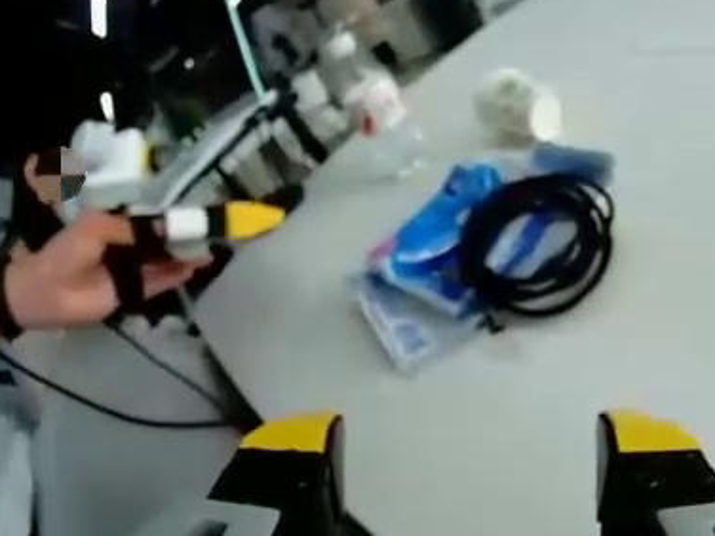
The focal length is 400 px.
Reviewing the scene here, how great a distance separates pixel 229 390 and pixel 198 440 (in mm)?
81

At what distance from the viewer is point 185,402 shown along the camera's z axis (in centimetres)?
36.2

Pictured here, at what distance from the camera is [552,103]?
0.315 metres

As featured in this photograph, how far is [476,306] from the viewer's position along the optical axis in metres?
0.245

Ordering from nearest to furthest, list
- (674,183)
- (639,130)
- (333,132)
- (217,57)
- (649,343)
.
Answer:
(649,343) → (674,183) → (639,130) → (217,57) → (333,132)

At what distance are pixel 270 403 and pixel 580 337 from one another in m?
0.240

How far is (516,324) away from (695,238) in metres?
0.125

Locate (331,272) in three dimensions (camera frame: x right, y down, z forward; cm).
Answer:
(-2.5, 0.5, 39.9)

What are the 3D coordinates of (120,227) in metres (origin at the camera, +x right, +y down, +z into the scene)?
(-0.188, -0.026, 0.275)

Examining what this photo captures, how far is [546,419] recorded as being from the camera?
176mm

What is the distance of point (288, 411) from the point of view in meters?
0.297

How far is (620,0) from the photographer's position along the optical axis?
1.688ft

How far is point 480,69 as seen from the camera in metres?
0.587

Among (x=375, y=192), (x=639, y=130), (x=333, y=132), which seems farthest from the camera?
(x=333, y=132)

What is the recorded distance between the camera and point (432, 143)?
0.476 metres

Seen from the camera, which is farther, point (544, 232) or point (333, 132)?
point (333, 132)

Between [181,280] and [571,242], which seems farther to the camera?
[181,280]

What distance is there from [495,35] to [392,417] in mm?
787

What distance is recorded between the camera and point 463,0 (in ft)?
9.067

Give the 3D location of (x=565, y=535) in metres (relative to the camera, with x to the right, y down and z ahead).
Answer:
(0.081, 0.121, 0.131)

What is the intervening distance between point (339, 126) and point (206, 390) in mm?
1508

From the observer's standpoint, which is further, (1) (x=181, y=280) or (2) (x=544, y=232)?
(1) (x=181, y=280)

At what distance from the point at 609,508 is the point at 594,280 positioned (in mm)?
162
